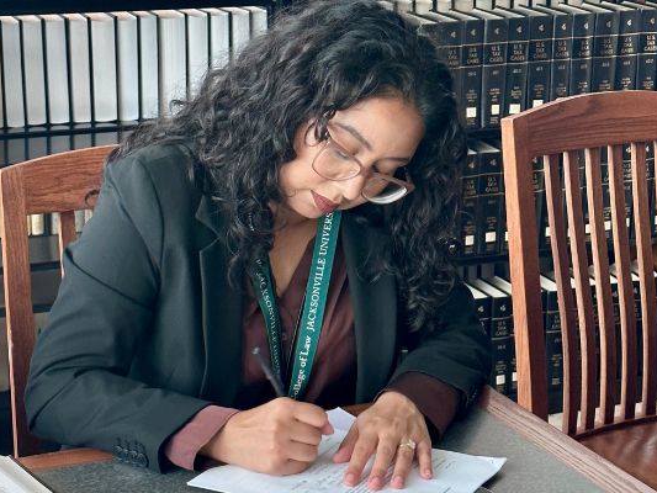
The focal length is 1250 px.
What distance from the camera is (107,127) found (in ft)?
8.61

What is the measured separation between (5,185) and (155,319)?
0.25m

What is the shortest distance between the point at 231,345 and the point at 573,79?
1533mm

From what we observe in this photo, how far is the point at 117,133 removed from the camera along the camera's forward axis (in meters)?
2.63

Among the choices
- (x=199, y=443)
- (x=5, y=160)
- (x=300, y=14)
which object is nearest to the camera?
(x=199, y=443)

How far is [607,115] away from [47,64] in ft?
4.04

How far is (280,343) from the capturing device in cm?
163

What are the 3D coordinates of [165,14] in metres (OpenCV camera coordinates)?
(-0.34, -0.49, 2.64)

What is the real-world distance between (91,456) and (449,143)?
629 millimetres

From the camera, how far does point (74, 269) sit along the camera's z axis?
150 centimetres

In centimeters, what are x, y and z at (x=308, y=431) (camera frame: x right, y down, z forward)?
(-2, 20, 133)

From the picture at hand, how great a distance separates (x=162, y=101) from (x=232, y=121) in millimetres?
1081

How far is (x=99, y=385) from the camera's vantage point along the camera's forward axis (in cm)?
144

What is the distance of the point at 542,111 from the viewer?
176 cm

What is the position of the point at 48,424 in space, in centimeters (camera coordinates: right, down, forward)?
(-33, 21, 146)

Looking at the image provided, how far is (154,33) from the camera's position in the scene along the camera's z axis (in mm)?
2612

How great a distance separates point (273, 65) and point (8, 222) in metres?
0.38

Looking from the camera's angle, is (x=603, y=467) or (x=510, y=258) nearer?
(x=603, y=467)

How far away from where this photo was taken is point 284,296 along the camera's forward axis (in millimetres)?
1667

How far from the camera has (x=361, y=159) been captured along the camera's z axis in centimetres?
152

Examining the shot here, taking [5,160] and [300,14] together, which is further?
[5,160]

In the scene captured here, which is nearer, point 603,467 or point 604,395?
point 603,467

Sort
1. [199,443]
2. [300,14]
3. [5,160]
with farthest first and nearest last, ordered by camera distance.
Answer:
[5,160]
[300,14]
[199,443]
